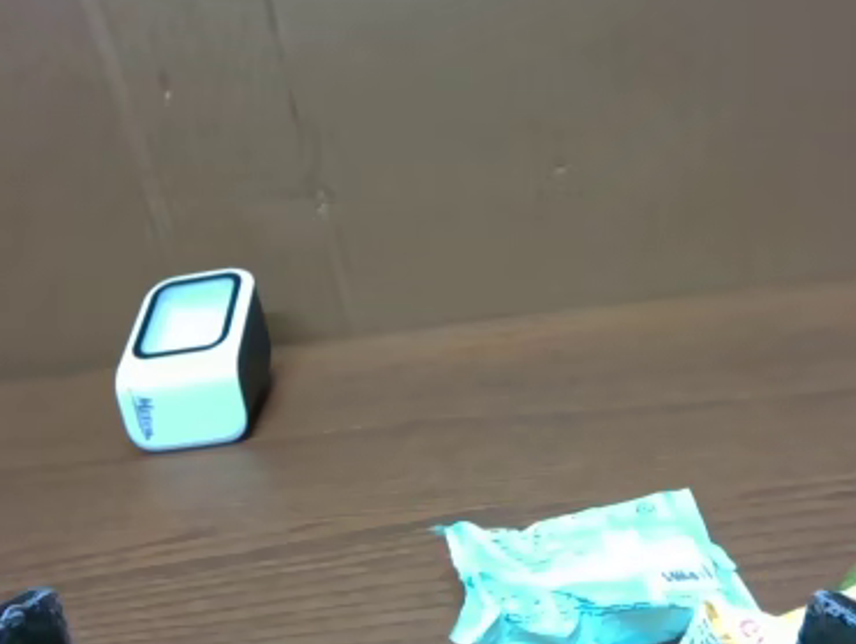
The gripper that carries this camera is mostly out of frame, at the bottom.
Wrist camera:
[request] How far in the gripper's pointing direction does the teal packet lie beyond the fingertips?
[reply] 0.177 meters
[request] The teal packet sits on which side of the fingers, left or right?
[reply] right
